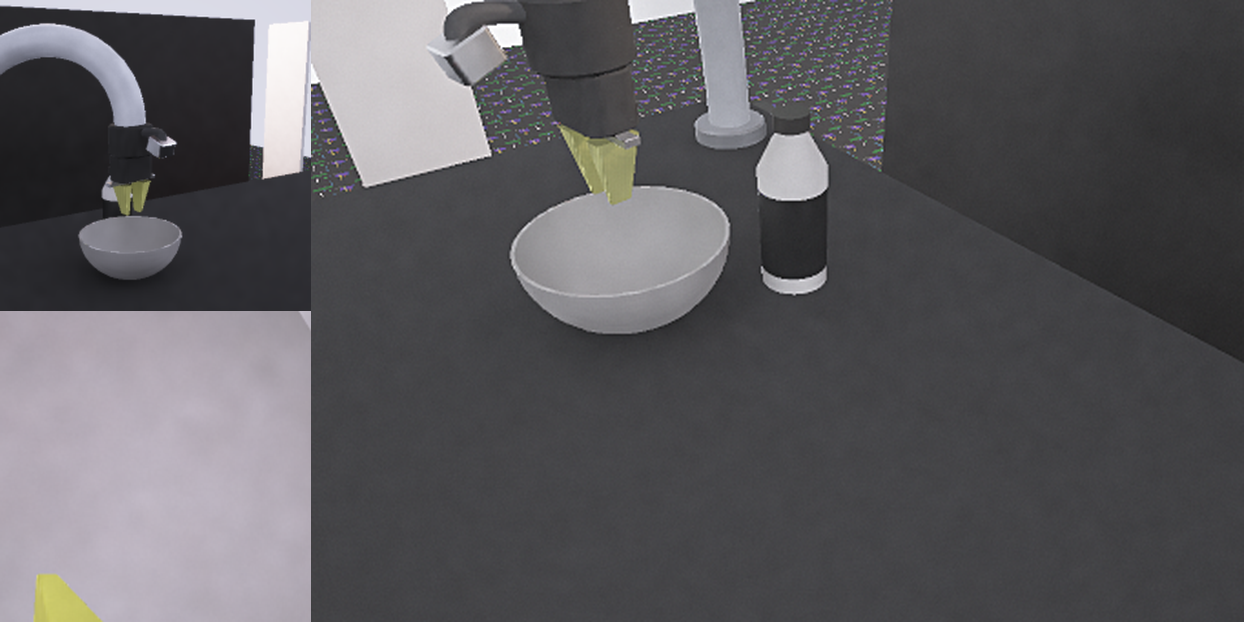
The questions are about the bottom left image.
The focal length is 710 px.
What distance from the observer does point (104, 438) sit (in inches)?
8.79

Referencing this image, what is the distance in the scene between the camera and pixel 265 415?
0.637 ft

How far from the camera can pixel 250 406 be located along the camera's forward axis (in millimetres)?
197

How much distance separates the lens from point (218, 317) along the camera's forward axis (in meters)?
0.185
